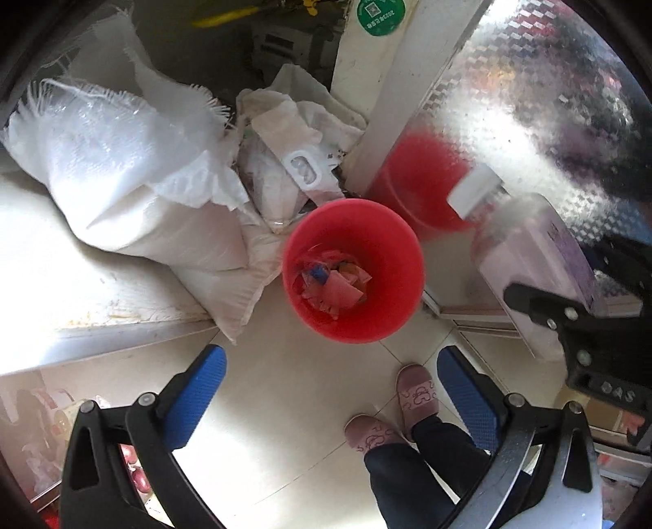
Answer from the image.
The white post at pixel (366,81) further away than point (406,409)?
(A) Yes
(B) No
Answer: B
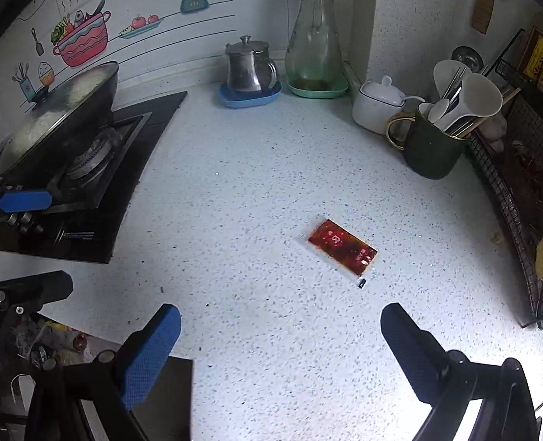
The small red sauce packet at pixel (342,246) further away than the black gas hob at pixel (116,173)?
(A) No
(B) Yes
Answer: A
